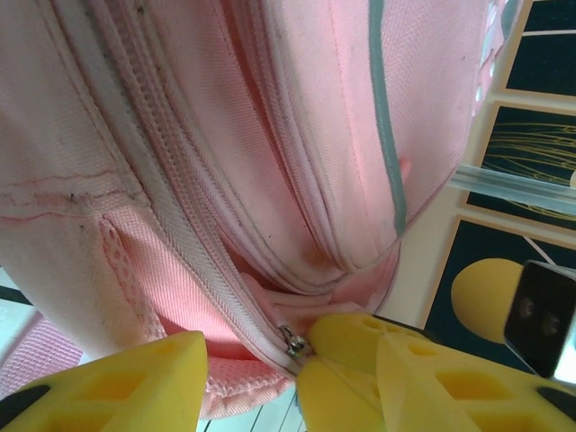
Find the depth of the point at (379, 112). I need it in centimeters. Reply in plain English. 15.9 cm or so.
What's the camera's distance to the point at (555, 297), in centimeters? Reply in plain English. The point at (555, 297) sits about 14.1 cm away.
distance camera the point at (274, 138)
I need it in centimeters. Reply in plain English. It's roughly 12.4 cm from the lens.
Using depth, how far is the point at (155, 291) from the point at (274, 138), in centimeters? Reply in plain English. About 6.4 cm, straight-line.
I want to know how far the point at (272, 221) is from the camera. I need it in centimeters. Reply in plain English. Looks like 14.8 cm.
